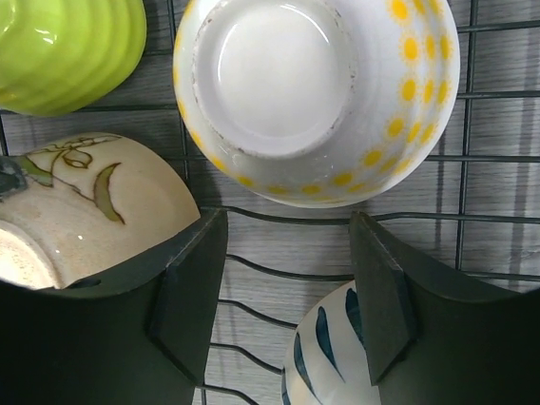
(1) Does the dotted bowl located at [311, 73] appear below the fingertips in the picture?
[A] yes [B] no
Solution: B
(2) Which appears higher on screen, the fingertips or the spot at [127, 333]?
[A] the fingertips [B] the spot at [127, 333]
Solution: A
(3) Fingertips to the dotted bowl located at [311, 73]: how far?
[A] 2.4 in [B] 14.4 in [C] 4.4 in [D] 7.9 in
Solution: A
